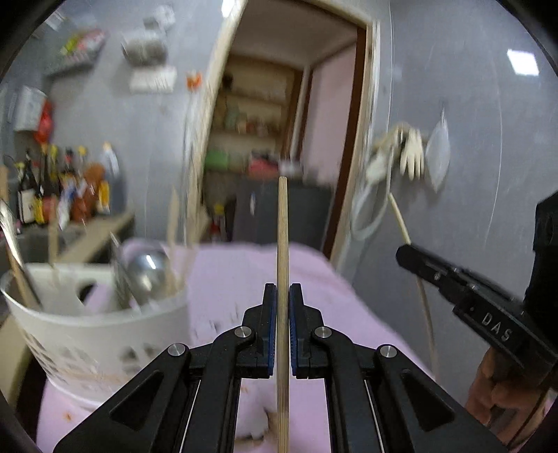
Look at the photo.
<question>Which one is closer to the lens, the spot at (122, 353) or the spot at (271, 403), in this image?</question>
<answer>the spot at (122, 353)</answer>
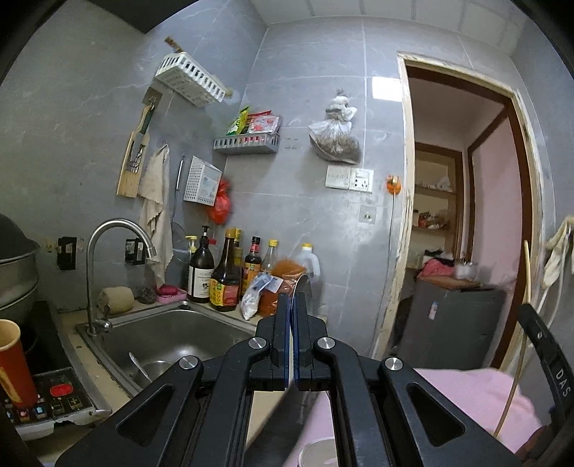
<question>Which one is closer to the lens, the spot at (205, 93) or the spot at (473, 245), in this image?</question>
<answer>the spot at (205, 93)</answer>
